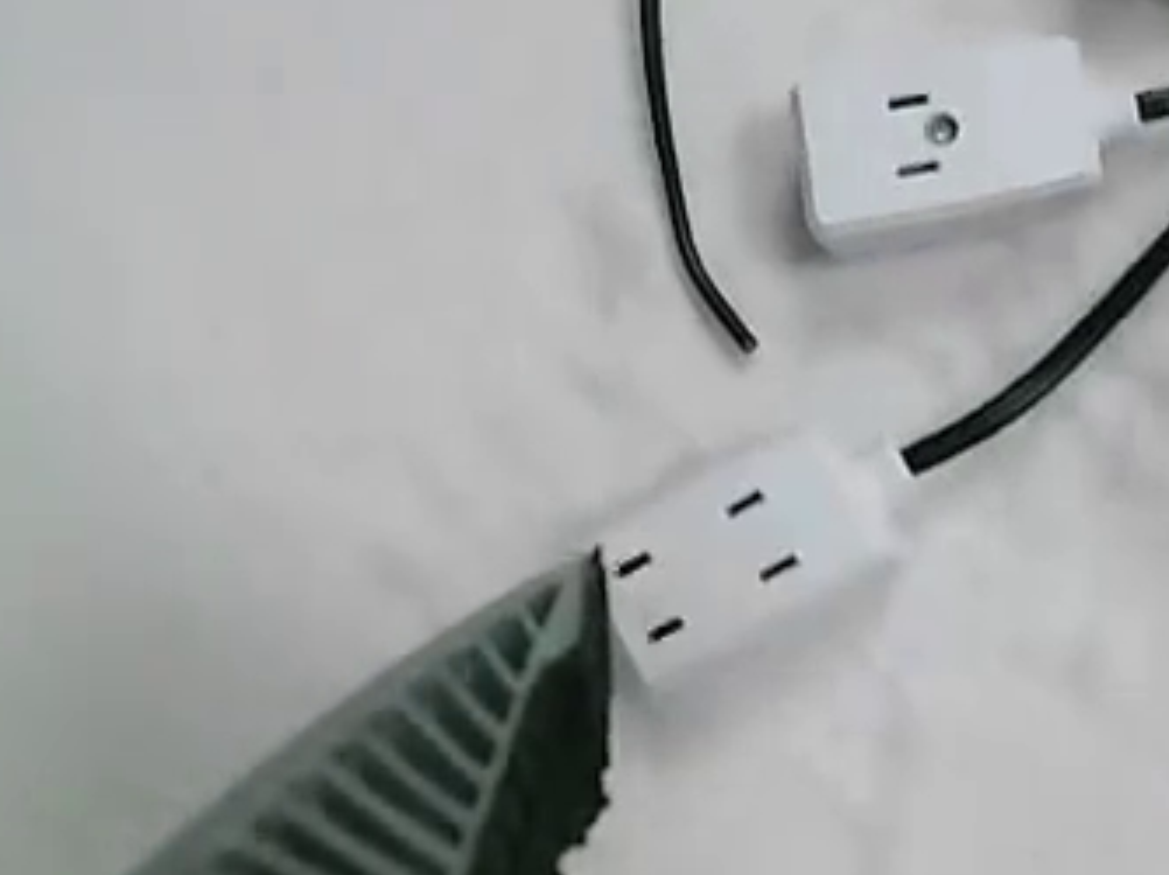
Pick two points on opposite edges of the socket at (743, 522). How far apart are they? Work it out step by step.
Physical span ≈ 3.0 cm
Opposite edges: (714, 468), (795, 619)
Span in the image = √((795 - 714)² + (619 - 468)²) = 171 px
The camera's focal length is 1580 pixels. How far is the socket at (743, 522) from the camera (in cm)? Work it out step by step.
Distance from the camera = focal length × physical span / span in the image = 1580 × 3.0 / 171 = 27.7 cm
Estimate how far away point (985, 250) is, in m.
0.277
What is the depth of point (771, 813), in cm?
27.1
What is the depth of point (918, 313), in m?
0.278
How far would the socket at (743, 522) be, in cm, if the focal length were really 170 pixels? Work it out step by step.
Distance from the camera = focal length × physical span / span in the image = 170 × 3.0 / 171 = 3.0 cm
